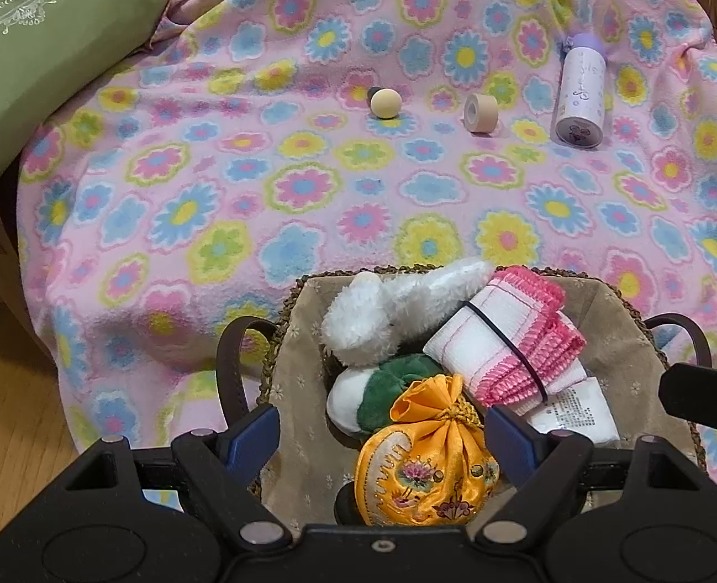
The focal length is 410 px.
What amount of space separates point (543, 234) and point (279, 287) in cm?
21.0

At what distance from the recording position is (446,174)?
37.5cm

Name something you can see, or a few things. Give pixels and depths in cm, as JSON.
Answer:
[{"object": "lilac bottle", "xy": [579, 93], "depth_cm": 41.9}, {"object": "orange embroidered pouch", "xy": [427, 476], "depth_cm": 17.7}, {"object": "pink-edged white cloth", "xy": [496, 344], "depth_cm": 21.6}, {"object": "basket", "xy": [625, 308], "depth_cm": 24.2}, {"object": "pink blanket", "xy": [270, 187], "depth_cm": 35.1}, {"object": "white plush toy", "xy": [381, 313], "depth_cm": 23.7}]

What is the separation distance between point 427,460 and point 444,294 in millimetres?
99

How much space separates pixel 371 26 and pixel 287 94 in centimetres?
14.5

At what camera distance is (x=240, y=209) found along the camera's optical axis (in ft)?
1.084

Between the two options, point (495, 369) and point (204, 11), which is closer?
point (495, 369)

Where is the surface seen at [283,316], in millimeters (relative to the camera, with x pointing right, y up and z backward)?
(-46, -15, -248)

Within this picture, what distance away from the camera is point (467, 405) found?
0.199 metres

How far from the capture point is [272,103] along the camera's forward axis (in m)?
0.476

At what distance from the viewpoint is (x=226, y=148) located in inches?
15.76

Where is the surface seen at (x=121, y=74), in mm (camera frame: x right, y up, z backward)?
(-320, 292, -430)

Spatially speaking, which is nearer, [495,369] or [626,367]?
[495,369]

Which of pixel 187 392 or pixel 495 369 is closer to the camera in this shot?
pixel 495 369

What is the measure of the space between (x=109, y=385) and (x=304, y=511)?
8.51 inches

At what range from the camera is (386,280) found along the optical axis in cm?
26.6

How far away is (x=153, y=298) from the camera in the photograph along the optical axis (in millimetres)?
281

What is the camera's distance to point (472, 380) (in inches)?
8.24
